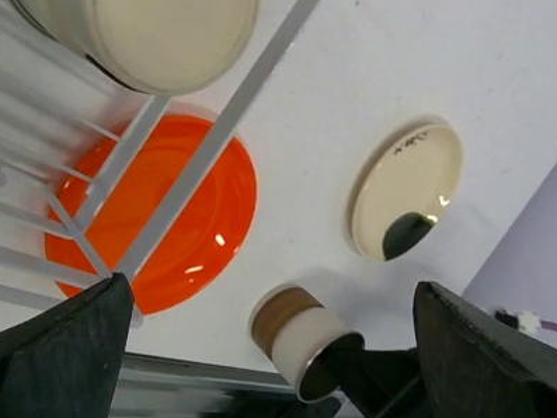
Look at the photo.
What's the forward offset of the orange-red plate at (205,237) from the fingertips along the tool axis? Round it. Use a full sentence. Along where the gripper points, the separation between its tips and the orange-red plate at (205,237) is 7 inches.
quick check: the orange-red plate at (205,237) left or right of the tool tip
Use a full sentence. From the hand's current position, the orange-red plate at (205,237) is to the left.
